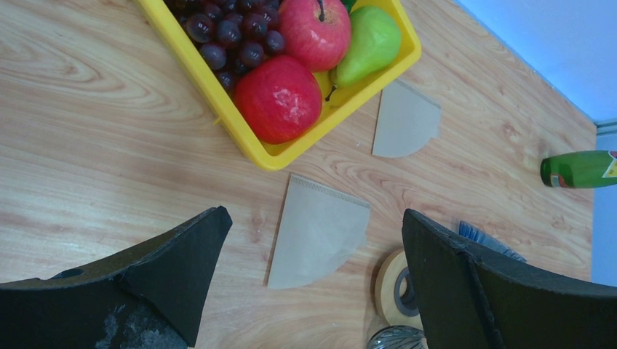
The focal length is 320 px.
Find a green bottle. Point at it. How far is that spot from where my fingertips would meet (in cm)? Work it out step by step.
Where the fingertips would meet: pixel (311, 214), depth ≈ 14.9 cm
Green bottle: pixel (581, 169), depth ≈ 54.7 cm
Ahead = object depth − fingertip depth = 54.7 − 14.9 = 39.8 cm
Right of the fingertips ≈ 47.2 cm
Down from the fingertips ≈ -3.2 cm
Total distance = √(ahead² + right² + down²) = √(39.8² + 47.2² + (-3.2)²) = 61.8 cm
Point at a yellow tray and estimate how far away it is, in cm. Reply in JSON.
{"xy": [273, 156], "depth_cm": 26.4}
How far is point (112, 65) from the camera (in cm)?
26.0
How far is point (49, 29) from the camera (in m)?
0.24
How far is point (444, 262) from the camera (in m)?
0.10
